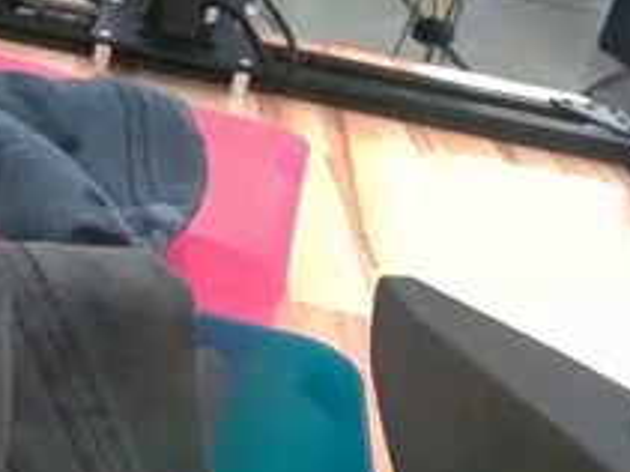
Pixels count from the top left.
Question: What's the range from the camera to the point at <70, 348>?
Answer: 24.1 cm

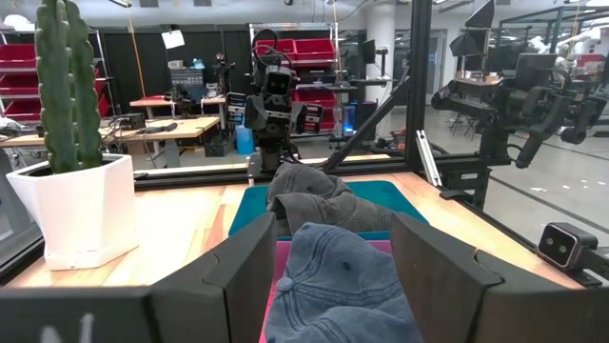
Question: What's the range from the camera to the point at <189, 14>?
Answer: 400.5 cm

